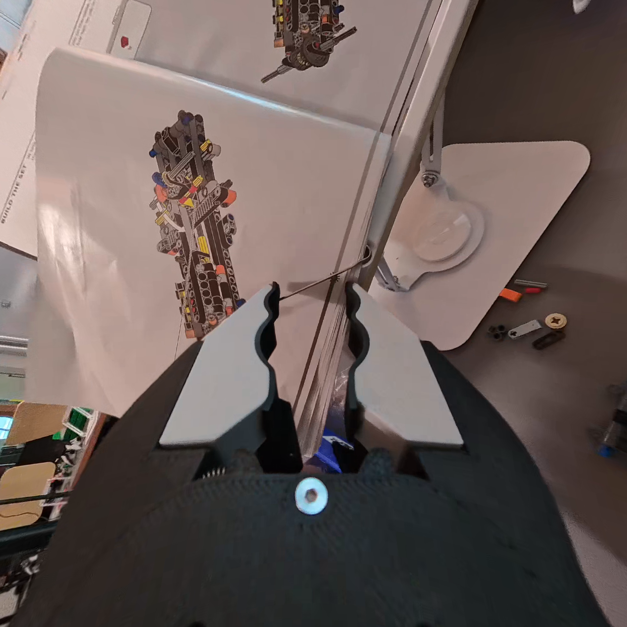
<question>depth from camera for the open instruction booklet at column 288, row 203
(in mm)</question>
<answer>141</answer>
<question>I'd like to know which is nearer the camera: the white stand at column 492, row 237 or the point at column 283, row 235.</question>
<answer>point at column 283, row 235</answer>
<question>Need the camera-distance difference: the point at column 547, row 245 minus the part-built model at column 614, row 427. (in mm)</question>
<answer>65</answer>
